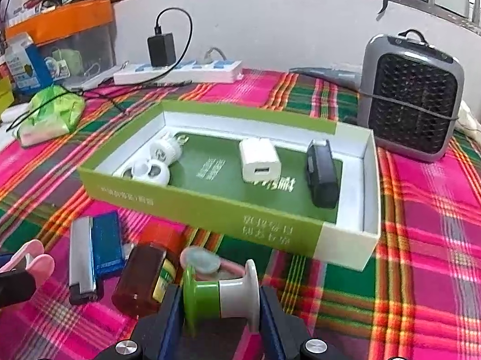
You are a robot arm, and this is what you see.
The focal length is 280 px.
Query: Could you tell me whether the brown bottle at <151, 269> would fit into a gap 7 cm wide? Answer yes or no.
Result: Yes
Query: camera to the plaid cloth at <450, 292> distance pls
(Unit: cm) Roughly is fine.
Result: Approximately 15 cm
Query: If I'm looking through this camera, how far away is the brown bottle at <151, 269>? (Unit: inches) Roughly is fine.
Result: Approximately 6 in
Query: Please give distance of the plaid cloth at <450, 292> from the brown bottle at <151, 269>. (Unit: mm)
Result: Approximately 208 mm
